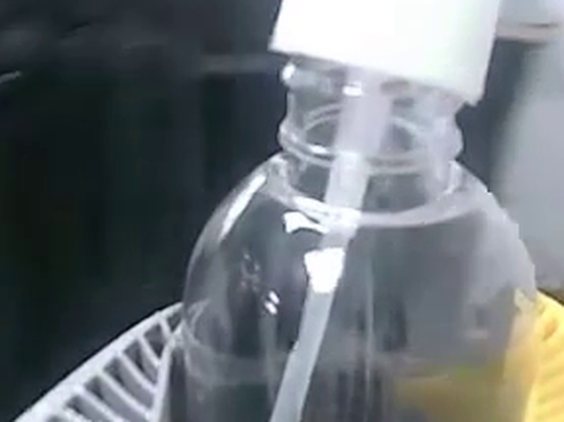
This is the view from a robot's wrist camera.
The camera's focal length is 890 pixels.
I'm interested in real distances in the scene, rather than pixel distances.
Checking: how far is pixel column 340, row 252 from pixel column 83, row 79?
about 47.7 centimetres

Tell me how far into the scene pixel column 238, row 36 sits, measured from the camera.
about 62.3 centimetres

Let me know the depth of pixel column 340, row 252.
about 9.4 centimetres

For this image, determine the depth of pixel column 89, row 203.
about 57.4 centimetres

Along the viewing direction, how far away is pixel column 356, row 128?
about 9.2 centimetres

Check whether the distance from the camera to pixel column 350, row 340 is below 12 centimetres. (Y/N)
Y

